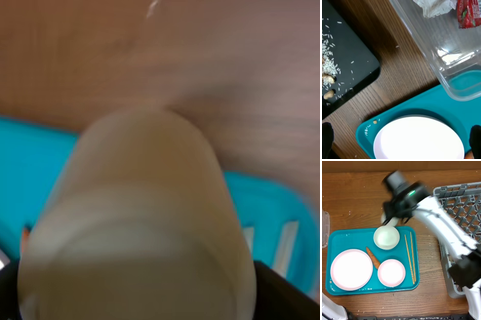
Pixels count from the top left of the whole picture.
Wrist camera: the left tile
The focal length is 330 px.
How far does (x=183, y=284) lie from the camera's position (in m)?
0.070

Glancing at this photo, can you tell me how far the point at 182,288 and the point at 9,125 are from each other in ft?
0.889

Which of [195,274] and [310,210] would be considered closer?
[195,274]

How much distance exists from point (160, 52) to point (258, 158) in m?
0.114

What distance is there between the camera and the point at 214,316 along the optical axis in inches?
2.85

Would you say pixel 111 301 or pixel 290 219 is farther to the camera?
pixel 290 219

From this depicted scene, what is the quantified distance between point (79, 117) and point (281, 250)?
0.197m

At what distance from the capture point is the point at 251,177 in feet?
0.860

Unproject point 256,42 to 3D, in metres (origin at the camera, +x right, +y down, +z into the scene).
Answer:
(0.072, -0.089, 0.255)

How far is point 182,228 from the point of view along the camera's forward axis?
0.067 meters

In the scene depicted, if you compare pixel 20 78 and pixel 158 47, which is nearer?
pixel 158 47

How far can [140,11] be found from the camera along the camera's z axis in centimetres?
26.9

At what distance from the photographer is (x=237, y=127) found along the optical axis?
0.263 meters

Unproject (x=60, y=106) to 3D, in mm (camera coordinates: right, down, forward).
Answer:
(-89, -48, 290)

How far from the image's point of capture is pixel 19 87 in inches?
11.68

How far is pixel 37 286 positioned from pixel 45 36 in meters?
0.267

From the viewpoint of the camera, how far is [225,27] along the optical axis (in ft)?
0.847
